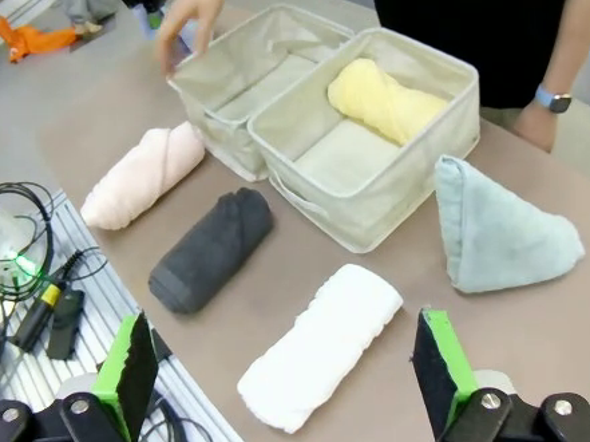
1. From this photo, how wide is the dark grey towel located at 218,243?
That'd be about 3.4 inches.
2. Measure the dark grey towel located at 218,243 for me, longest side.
It measures roughly 8.2 inches.
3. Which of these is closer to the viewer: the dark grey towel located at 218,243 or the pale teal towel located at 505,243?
Should be the pale teal towel.
